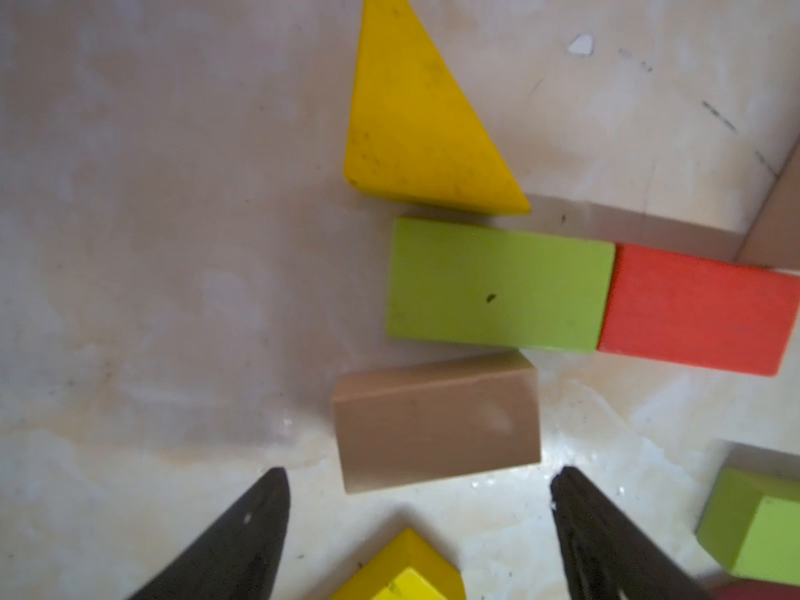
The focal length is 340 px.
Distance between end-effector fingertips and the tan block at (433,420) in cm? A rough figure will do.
Something like 2 cm.
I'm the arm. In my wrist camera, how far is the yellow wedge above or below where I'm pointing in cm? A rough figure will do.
Shift 9 cm up to line up.
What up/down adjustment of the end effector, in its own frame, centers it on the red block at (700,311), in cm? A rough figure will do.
You'd move 4 cm up.
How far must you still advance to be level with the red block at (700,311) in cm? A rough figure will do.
2 cm more.
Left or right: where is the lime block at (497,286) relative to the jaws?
Right, as far as I can tell.
